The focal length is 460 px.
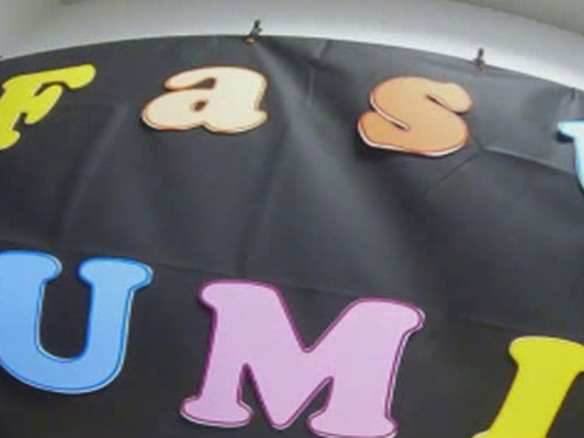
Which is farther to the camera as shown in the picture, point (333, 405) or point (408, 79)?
point (408, 79)

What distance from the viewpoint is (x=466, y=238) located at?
2.424 ft

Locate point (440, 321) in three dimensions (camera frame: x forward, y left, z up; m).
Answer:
(0.707, -0.253, -0.192)

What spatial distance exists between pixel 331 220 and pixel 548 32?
1.074 m

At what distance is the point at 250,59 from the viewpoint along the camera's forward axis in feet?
2.980

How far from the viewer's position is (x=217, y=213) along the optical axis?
0.765 m

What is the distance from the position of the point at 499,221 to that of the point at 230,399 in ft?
1.952

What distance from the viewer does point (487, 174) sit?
76.8cm

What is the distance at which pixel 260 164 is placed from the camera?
78.4cm

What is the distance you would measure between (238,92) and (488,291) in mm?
634

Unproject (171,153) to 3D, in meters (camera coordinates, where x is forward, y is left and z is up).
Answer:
(0.801, 0.220, 0.144)

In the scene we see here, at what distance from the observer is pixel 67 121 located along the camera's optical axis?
2.710ft

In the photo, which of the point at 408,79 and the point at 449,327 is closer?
the point at 449,327

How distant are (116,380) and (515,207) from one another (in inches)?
31.78

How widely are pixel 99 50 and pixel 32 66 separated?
159 millimetres

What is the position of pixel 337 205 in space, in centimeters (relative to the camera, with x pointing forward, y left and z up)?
(75.8, -7.6, 2.8)

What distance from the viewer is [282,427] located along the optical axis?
67.3cm

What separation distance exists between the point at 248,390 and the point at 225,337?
109 mm

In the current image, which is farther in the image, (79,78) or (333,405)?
(79,78)

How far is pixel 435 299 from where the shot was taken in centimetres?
71.7

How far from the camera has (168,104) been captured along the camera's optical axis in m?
0.856
